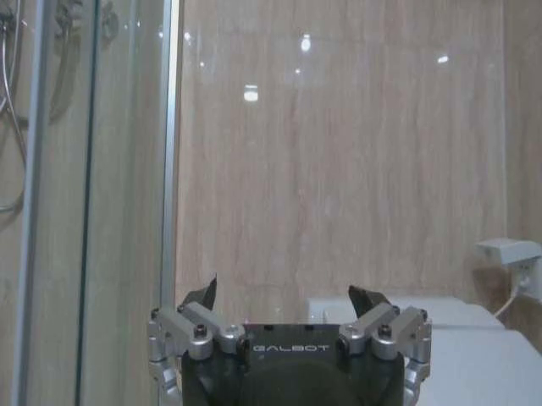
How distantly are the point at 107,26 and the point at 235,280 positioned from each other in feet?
1.631

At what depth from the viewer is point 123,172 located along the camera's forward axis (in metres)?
0.516

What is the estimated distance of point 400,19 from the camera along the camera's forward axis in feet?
2.840

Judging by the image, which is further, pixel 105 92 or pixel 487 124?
pixel 487 124

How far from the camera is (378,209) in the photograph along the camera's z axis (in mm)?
788

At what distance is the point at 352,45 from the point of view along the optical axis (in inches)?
33.58

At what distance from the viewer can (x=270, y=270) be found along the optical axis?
745mm

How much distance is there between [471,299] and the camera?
2.683 feet

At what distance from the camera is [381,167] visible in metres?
0.798

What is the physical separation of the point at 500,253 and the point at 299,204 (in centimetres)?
55.2

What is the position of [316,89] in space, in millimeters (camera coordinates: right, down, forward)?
(138, -265, 831)

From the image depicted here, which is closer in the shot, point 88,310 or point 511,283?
point 88,310

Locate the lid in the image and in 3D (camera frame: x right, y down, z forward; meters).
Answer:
(474, 373), at (0.321, 0.198, 0.425)

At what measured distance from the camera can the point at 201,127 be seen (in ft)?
2.599

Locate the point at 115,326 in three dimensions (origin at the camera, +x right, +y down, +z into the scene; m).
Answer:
(-0.288, 0.169, 0.512)

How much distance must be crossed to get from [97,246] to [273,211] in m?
0.443

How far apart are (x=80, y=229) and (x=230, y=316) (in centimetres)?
42.0
